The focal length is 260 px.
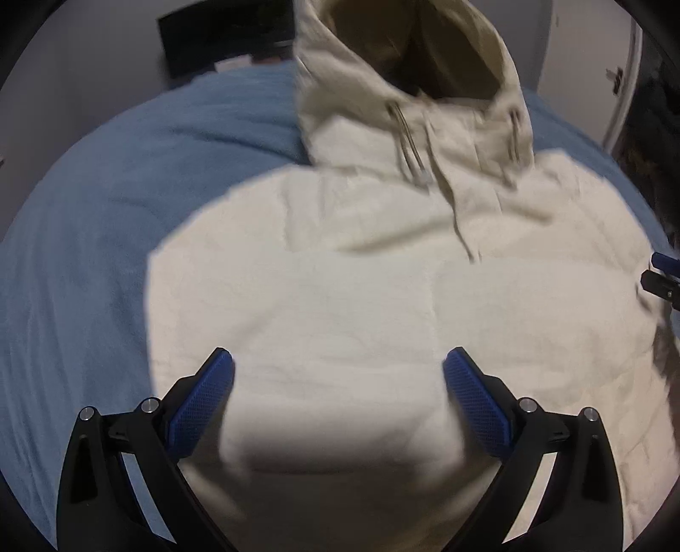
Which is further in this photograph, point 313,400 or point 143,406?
point 313,400

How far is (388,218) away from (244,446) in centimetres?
16.1

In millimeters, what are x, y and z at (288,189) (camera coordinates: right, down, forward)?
(-39, -67, 185)

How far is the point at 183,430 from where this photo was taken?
62 mm

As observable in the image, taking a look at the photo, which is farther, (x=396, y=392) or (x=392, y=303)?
(x=392, y=303)

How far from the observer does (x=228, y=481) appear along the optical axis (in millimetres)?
89

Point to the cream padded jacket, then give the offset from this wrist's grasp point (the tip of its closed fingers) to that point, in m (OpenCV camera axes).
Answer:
(383, 306), offset (0.025, -0.019, 0.016)

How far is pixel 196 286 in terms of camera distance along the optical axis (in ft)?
0.478

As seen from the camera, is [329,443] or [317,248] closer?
[329,443]

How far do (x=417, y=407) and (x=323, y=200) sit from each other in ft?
0.469

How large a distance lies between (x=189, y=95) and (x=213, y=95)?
115mm

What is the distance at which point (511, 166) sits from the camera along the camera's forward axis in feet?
0.629

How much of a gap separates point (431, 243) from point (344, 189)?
0.239ft

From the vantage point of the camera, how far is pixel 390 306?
146 mm

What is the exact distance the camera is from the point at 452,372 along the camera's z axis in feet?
0.353

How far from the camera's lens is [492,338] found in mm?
136

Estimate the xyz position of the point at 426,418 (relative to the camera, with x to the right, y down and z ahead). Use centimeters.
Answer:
(4.1, 6.7, 10.7)

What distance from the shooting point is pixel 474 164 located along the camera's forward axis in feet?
0.628
